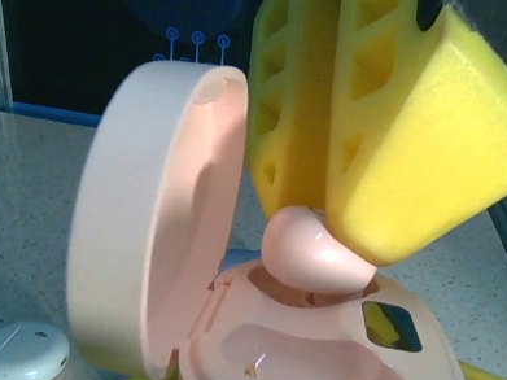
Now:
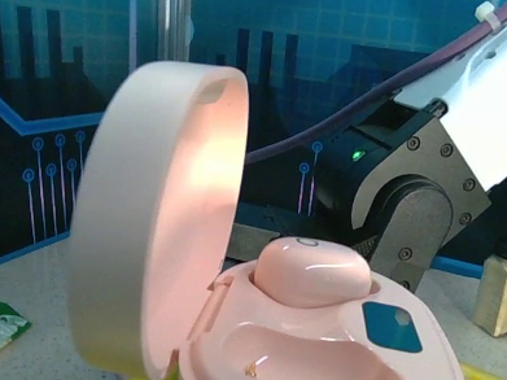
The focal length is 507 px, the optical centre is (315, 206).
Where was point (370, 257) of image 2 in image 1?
hidden
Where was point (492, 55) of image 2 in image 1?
moved
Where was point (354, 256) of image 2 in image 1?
moved
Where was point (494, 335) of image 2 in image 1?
hidden
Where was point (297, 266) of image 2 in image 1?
moved
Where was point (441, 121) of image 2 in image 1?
out of view
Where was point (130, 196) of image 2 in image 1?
moved
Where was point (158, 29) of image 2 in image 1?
out of view
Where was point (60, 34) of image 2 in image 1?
out of view
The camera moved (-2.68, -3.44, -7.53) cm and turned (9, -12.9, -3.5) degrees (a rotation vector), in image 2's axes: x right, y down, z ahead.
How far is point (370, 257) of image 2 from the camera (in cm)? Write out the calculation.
Match in image 1: hidden, so can't triangulate
Depth: about 22.3 cm
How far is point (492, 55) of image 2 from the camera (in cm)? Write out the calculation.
Match in image 1: it moved, so can't triangulate
Depth: about 24.2 cm
